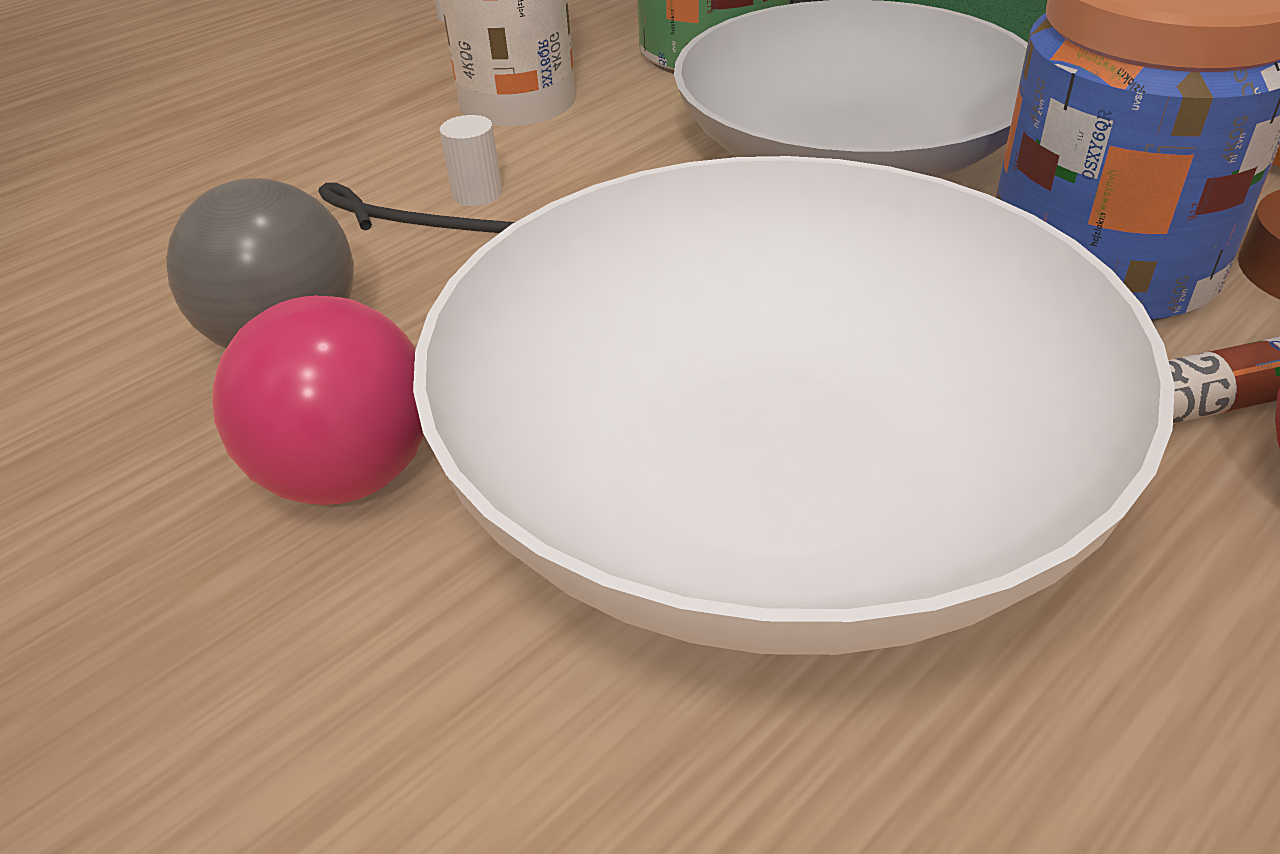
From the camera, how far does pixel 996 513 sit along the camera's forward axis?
10.34 inches

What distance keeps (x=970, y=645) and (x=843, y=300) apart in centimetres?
12.6

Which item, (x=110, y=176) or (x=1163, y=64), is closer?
(x=1163, y=64)

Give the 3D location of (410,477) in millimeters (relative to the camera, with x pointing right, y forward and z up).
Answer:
(-66, 298, -15)

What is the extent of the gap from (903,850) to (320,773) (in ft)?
0.415

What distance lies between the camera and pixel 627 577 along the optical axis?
251 mm

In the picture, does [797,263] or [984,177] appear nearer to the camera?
[797,263]

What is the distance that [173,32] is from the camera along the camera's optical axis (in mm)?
573

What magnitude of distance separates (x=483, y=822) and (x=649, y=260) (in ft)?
0.598

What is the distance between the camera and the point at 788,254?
33.6 centimetres

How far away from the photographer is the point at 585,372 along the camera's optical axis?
312 mm

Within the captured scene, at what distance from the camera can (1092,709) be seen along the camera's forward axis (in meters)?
0.232

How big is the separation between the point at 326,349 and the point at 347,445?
24 mm

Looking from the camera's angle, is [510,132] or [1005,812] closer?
[1005,812]

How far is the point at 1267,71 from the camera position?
28.1 centimetres

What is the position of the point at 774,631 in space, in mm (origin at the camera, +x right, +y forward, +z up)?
(26, 197, -39)

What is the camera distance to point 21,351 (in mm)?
353

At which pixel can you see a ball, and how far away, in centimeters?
[318, 400], 25.3 centimeters
